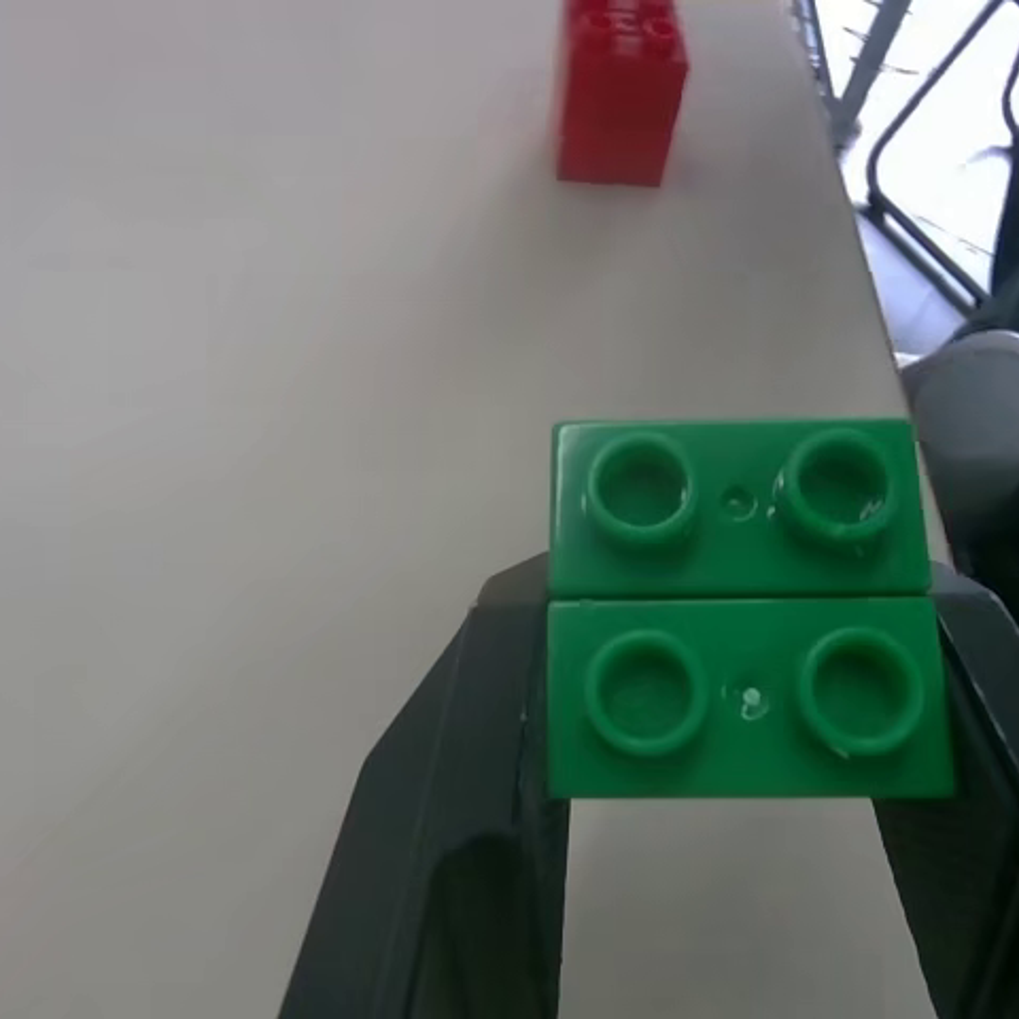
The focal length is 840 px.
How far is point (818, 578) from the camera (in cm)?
7.3
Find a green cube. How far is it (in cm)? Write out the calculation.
Position in the image: (667, 508)
Opposite edges: (552, 511), (919, 507)
Size in pixels = sqrt((919 - 552)**2 + (511 - 507)**2) = 367 px
Physical size ~ 3.4 cm
Depth = focal length * physical size / size in pixels = 840 * 3.4 / 367 = 7.8 cm
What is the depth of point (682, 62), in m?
0.203
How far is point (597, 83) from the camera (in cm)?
20.8
